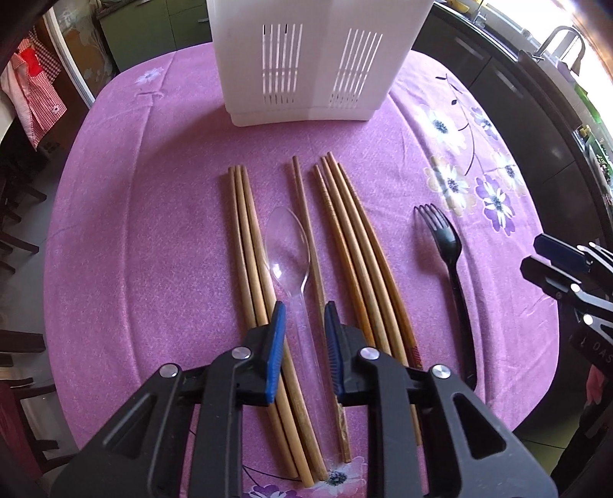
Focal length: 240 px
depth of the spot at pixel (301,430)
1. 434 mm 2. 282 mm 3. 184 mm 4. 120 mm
4. 120 mm

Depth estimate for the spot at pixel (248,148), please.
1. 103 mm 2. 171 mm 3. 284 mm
2. 171 mm

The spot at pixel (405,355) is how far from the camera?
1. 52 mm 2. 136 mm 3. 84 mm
2. 136 mm

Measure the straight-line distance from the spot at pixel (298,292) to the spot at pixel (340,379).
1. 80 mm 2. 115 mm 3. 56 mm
1. 80 mm

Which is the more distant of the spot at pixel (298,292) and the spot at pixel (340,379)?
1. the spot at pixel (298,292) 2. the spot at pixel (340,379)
1. the spot at pixel (298,292)

